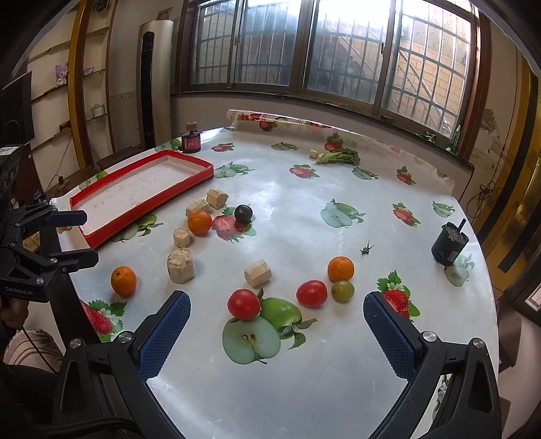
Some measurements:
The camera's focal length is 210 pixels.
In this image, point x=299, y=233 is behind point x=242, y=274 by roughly 0.07 meters.
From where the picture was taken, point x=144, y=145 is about 1.68 meters away.
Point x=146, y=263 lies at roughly 0.24 meters from the camera.
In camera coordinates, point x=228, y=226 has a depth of 0.31 meters.
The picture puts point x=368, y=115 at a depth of 1.08 meters.
